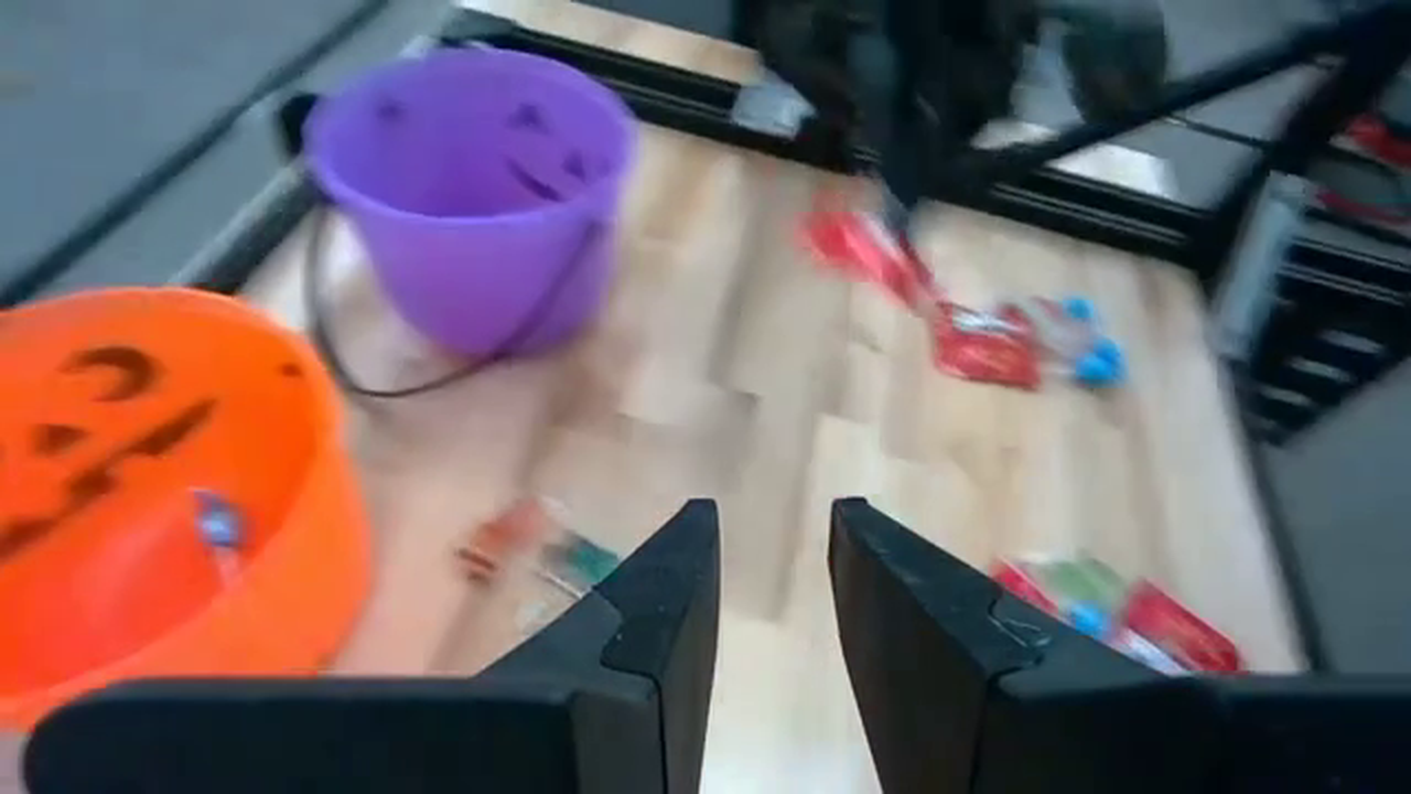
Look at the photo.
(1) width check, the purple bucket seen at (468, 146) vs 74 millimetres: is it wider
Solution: Yes.
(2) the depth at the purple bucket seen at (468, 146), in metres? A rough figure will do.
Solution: 0.50 metres.
